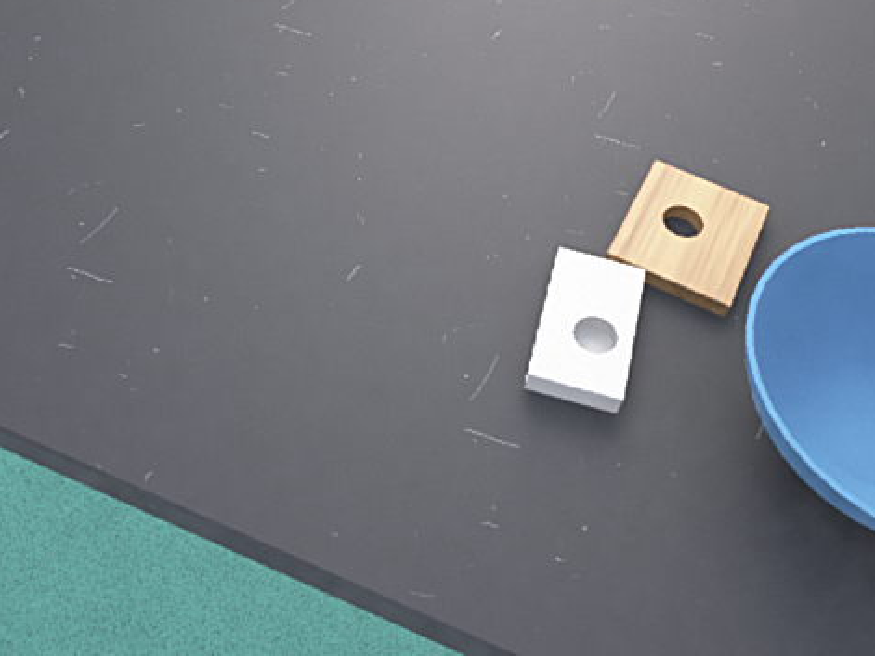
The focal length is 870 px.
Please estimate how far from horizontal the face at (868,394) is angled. 0°
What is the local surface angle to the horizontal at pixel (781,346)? 44°
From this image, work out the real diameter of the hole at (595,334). 24 mm
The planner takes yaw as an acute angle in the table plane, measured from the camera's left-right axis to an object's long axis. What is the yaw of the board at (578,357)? 75°
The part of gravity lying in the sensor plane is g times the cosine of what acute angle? 56°
